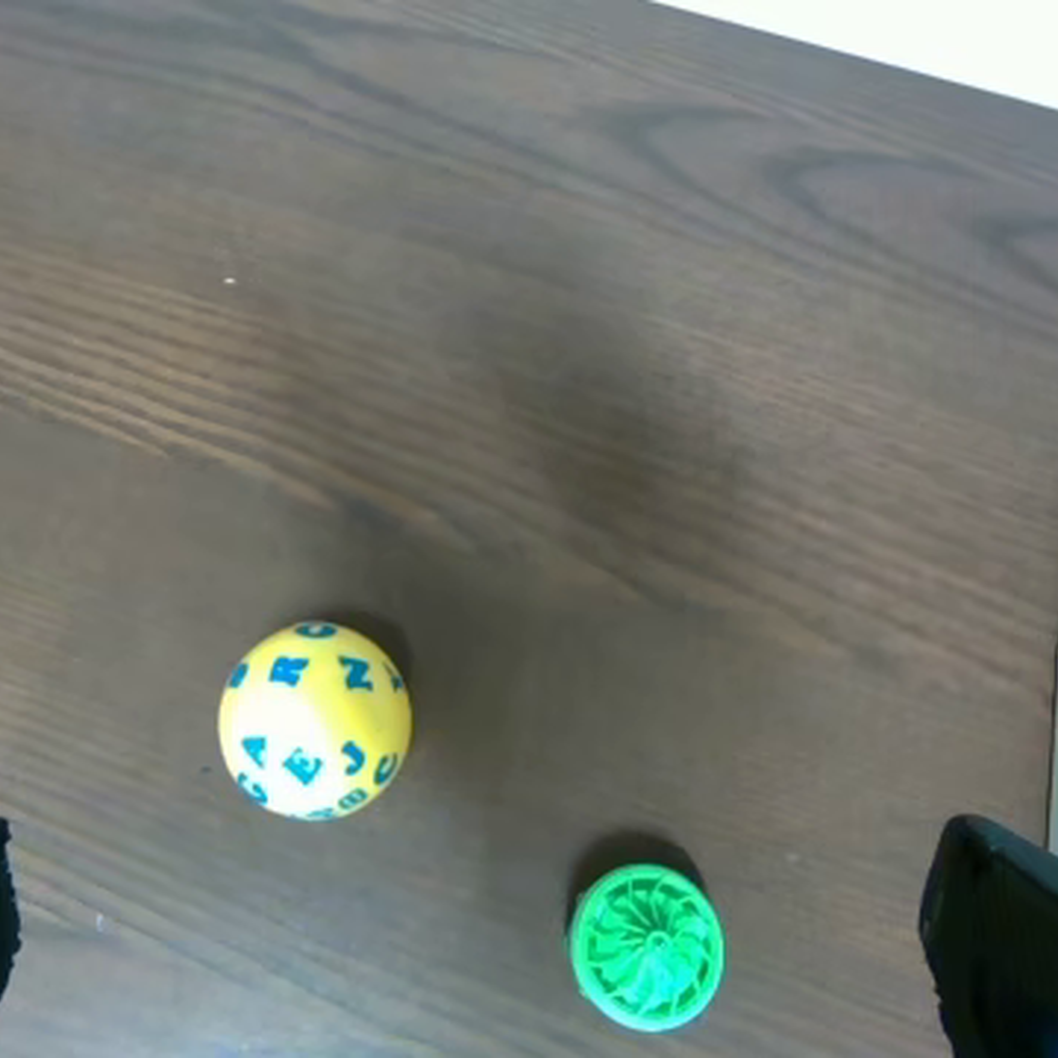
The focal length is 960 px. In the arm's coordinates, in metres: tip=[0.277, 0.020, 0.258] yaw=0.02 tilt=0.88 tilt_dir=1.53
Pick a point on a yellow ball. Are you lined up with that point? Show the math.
Yellow ball: pixel (315, 703)
Where the gripper would land if lowered vertically: (390, 930)
Offset right in the picture ≈ -0.028 m
Offset up in the picture ≈ 0.066 m
Picture right, in the arm's axes = (cos(yaw), sin(yaw)) = (cos(0.02), sin(0.02)) = (1.000, 0.020)
Picture up, in the arm's axes = (-sin(yaw), cos(yaw)) = (-0.020, 1.000)
Move = offset right × picture right + offset up × picture up = -0.028 × (1.000, 0.020) + 0.066 × (-0.020, 1.000) = (-0.029, 0.065) m
Goal = tip + move = (0.277, 0.020) + (-0.029, 0.065) = (0.248, 0.085) m
Distance to move = √((-0.029)² + 0.065²) = 0.071 m
Lined up (within 0.02 m)? 0.071 ≥ 0.02, so no
